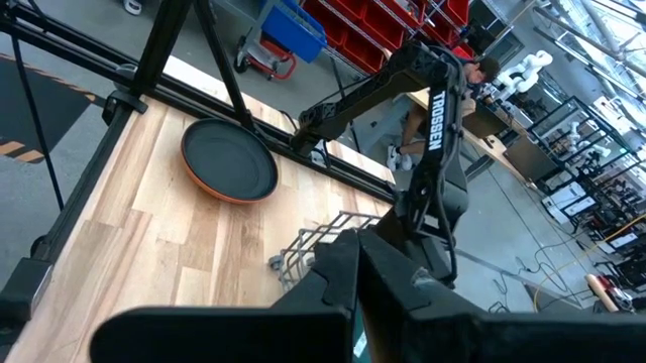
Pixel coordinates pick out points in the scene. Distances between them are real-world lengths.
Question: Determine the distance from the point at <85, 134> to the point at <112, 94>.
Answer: The point at <112, 94> lies at a distance from the point at <85, 134> of about 100.2 centimeters.

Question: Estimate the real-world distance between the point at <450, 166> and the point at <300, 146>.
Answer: From the point at <450, 166> to the point at <300, 146> it is 42.0 centimeters.

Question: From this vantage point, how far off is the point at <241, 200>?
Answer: From the lens, the point at <241, 200> is about 57.1 centimeters away.

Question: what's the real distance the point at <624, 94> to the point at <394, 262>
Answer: The point at <394, 262> lies at a distance from the point at <624, 94> of about 610.6 centimeters.

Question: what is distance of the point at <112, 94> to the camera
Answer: The scene depth at the point at <112, 94> is 58.1 centimeters.

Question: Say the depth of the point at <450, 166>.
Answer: Relative to the camera, the point at <450, 166> sits at a depth of 45.4 centimeters.

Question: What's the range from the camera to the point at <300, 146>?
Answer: Measured from the camera, the point at <300, 146> is 79.6 centimeters away.

